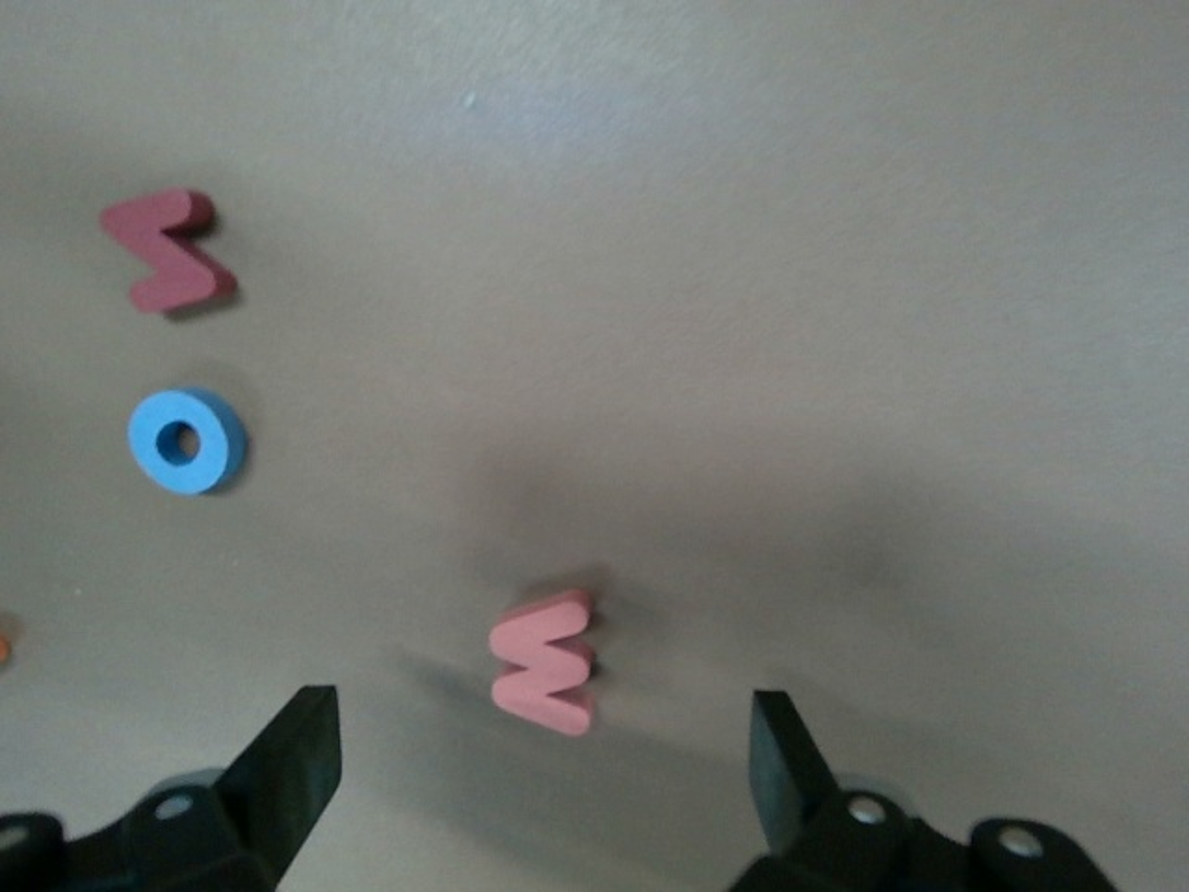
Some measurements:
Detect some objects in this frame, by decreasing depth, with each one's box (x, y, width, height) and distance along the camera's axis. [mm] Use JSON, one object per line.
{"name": "pink foam letter", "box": [489, 589, 105, 147], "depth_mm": 174}
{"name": "pink foam letter", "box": [100, 188, 136, 124], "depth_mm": 157}

